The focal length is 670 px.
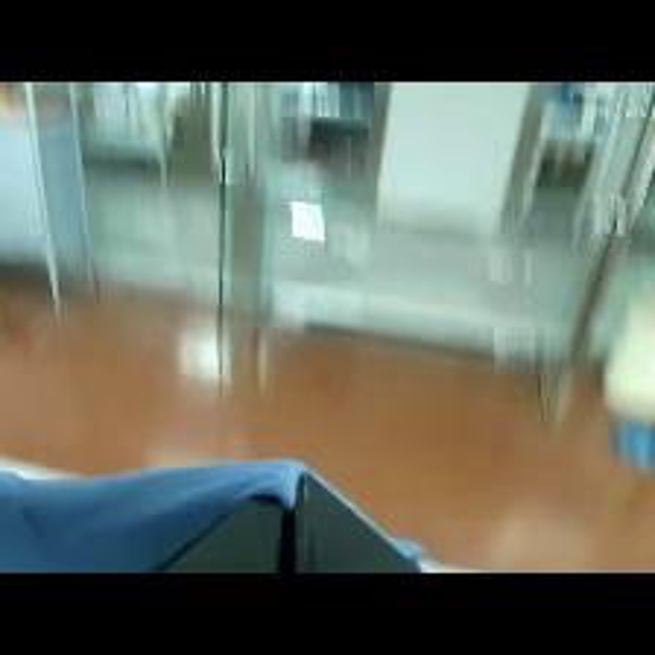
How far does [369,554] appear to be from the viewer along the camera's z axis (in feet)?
0.464

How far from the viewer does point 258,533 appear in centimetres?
15.6
